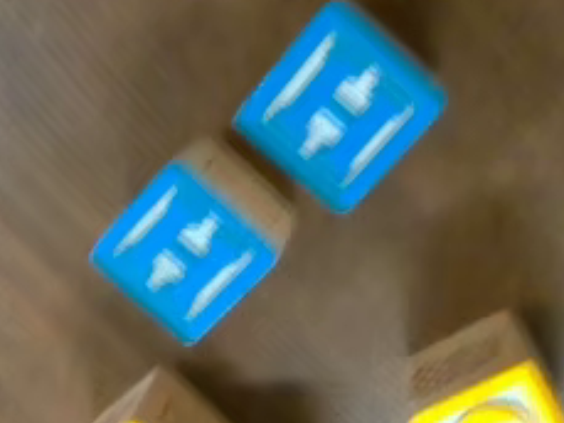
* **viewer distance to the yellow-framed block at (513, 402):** 7.0 inches.
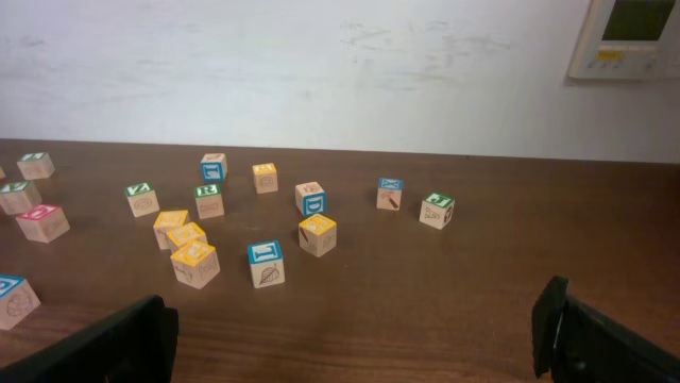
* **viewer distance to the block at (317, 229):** 14.3 inches.
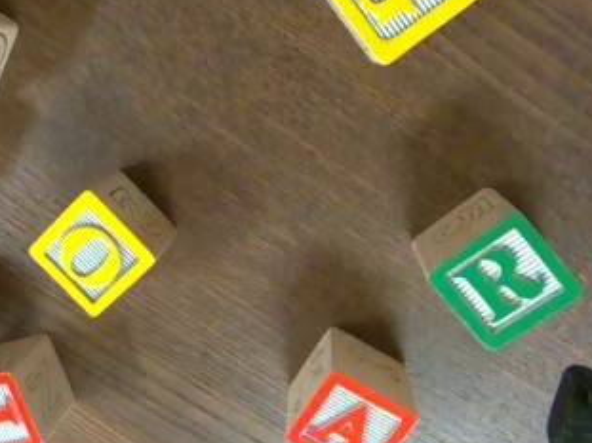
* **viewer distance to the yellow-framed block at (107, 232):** 7.4 inches.
